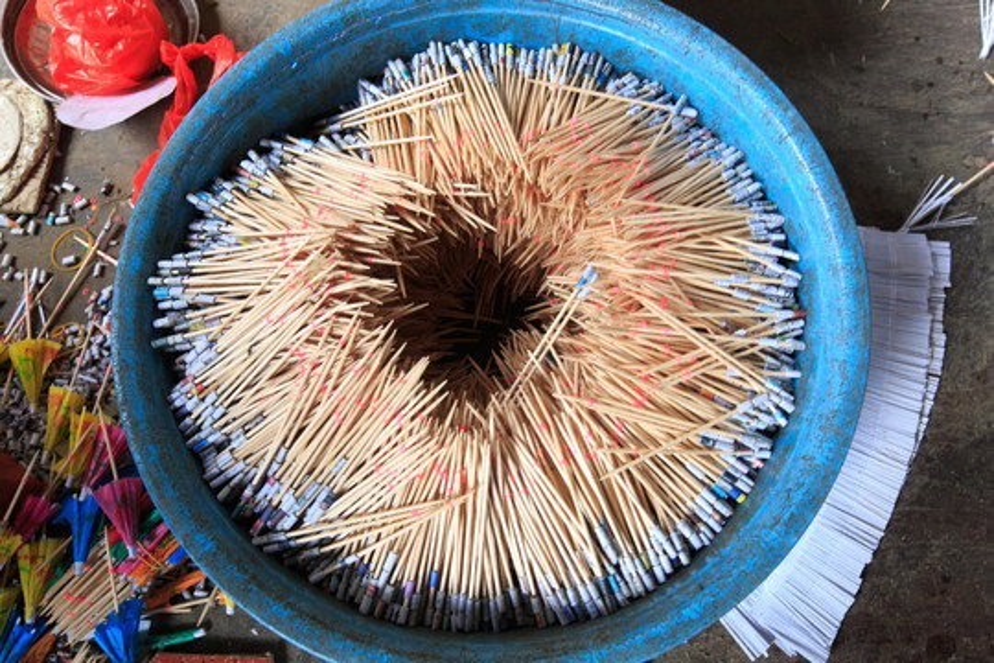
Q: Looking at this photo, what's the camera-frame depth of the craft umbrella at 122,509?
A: Estimated at 776 mm.
